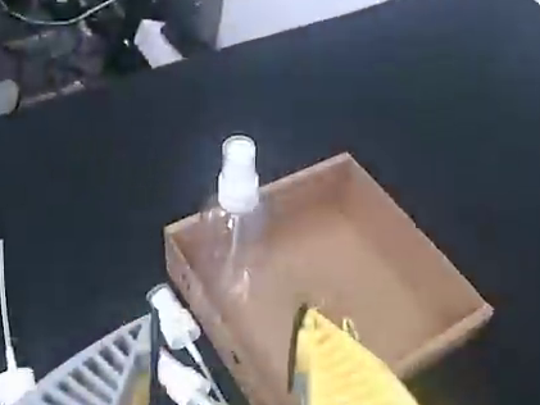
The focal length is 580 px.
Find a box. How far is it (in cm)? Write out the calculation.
Location: (346, 254)
Edges: (214, 347), (414, 223)
Apparent size = sqrt((414 - 214)**2 + (347 - 223)**2) = 235 px
Physical size ~ 16.7 cm
Depth = focal length * physical size / apparent size = 580 * 16.7 / 235 = 41.2 cm
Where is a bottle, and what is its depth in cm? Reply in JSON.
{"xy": [232, 221], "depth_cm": 36.9}
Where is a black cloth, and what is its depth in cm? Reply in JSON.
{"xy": [489, 118], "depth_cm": 54.4}
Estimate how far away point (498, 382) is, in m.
0.398
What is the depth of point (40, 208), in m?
0.452
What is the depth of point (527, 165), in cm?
51.4
